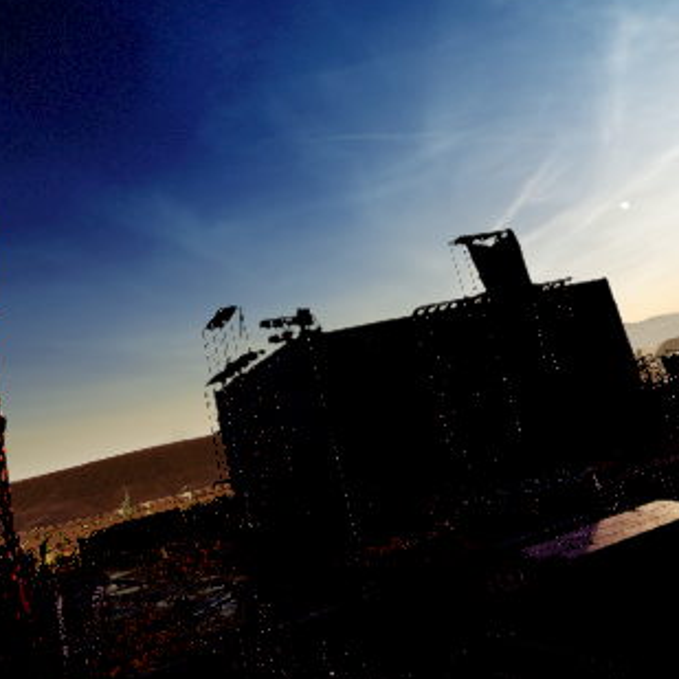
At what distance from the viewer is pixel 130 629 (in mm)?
32334

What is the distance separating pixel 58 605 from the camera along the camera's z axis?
29252 mm

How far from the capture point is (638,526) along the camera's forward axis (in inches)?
602

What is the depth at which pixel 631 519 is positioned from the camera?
52.5ft

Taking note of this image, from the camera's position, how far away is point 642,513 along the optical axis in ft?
53.6

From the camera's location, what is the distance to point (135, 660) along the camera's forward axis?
27.2 meters
